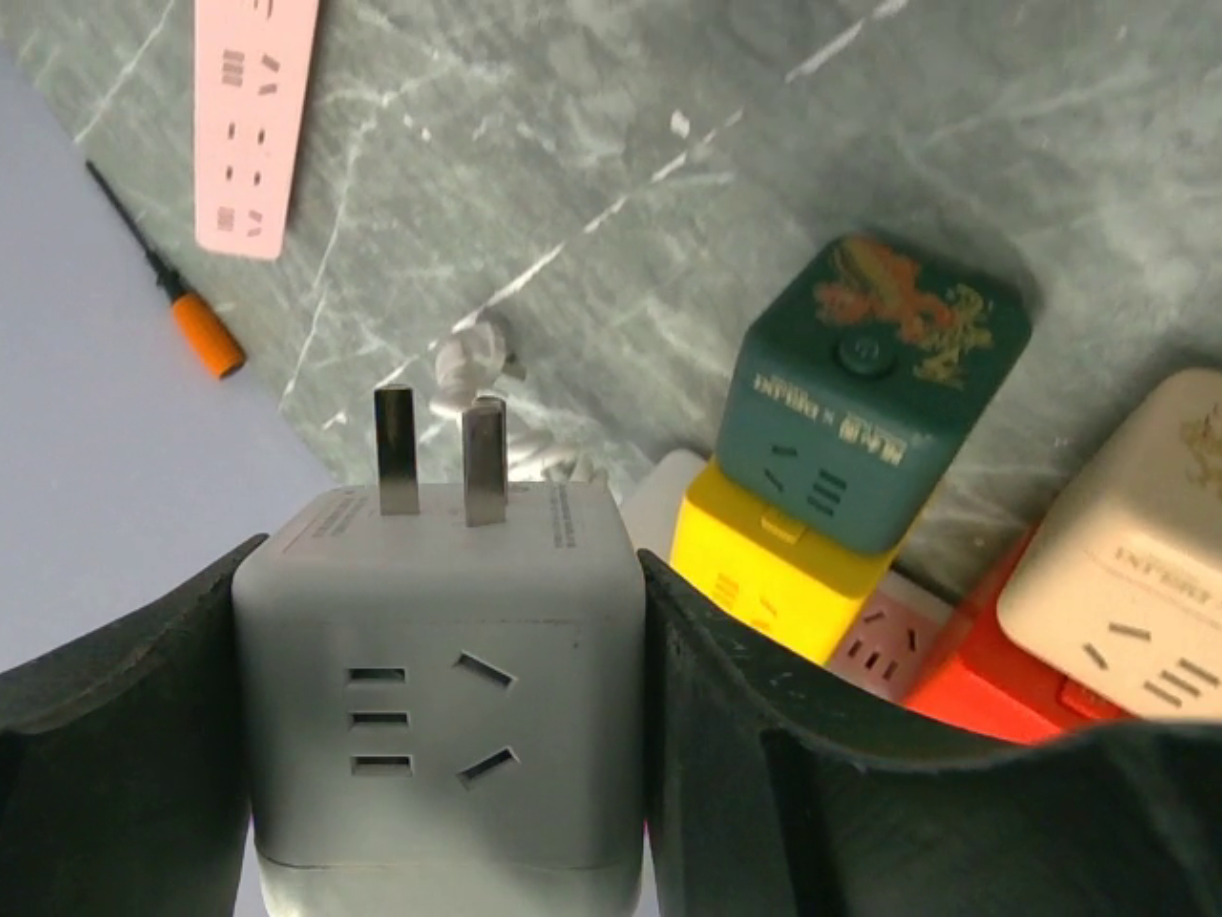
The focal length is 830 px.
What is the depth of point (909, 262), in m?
0.217
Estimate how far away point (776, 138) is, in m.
0.233
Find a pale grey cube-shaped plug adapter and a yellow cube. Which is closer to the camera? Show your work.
Pale grey cube-shaped plug adapter: pixel (442, 600), depth ≈ 10.5 cm
Yellow cube: pixel (772, 572), depth ≈ 24.2 cm
Comparison: 10.5 < 24.2
Closer to the camera: pale grey cube-shaped plug adapter
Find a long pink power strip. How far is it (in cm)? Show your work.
Pixel: (243, 201)
Endpoints: (195, 128), (298, 130)
Size in pixels = √((298 − 195)² + (130 − 128)²) = 103 px
Actual size ≈ 4.6 cm
Distance = focal length × actual size ÷ size in pixels = 830 × 4.6 ÷ 103 = 37.1 cm
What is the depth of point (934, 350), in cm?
19.8
